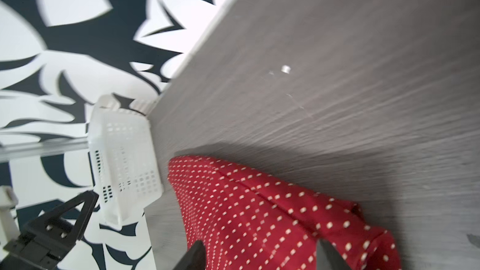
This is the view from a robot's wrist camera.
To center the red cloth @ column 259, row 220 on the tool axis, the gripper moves 1 millimeter to the left and 87 millimeters down.
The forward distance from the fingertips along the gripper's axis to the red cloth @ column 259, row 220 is 93 millimeters.
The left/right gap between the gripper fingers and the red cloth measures 1 millimeter left.
